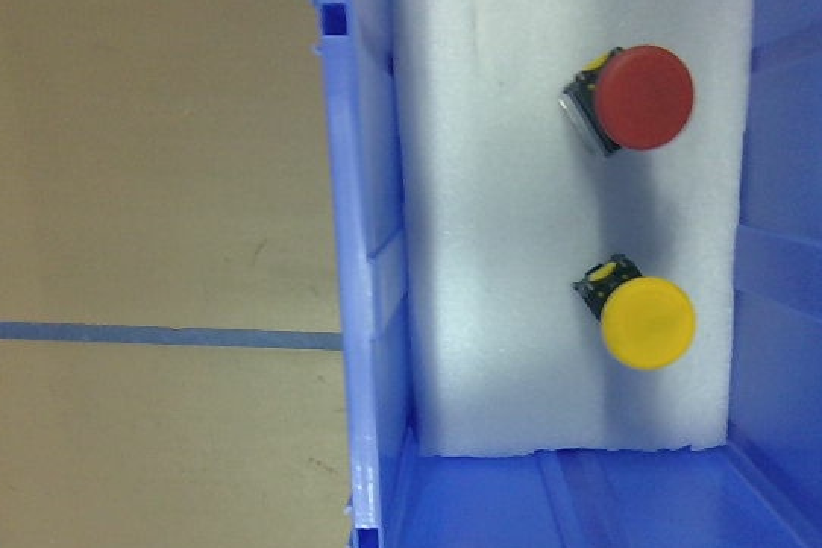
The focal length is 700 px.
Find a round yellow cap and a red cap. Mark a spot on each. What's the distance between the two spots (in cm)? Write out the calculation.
Round yellow cap: pixel (648, 324), depth ≈ 28.3 cm
Red cap: pixel (645, 85), depth ≈ 26.5 cm
Gap in the image plane ≈ 9.0 cm
Depth gap = 28.3 - 26.5 = 1.8 cm
Total distance = sqrt(gap in the image plane^2 + depth gap^2) = sqrt(9.0^2 + 1.8^2) = 9.2 cm
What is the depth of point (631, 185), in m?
0.349
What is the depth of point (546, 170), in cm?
34.7
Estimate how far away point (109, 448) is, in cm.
40.9
